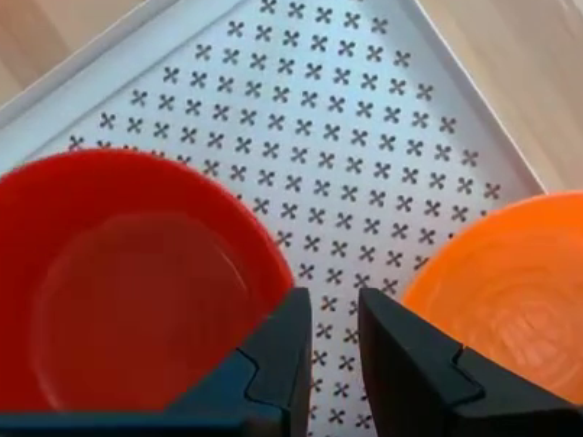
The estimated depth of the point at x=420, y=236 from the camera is 18.9 centimeters.
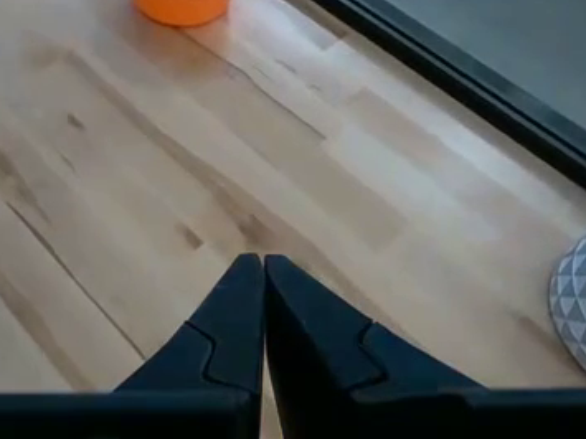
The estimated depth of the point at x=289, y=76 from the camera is 49.0 centimeters.
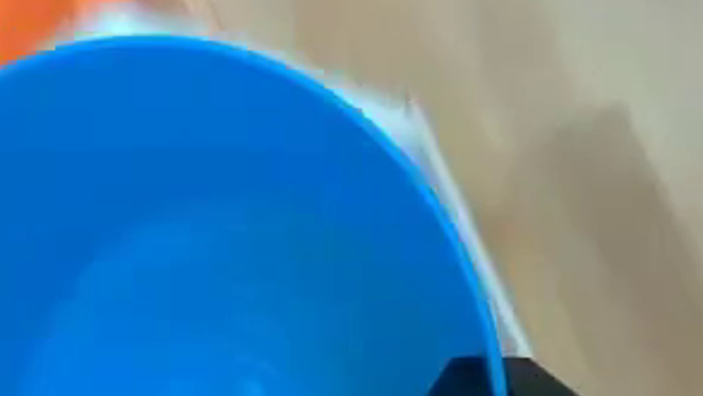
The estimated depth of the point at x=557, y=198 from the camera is 24.8 centimeters.
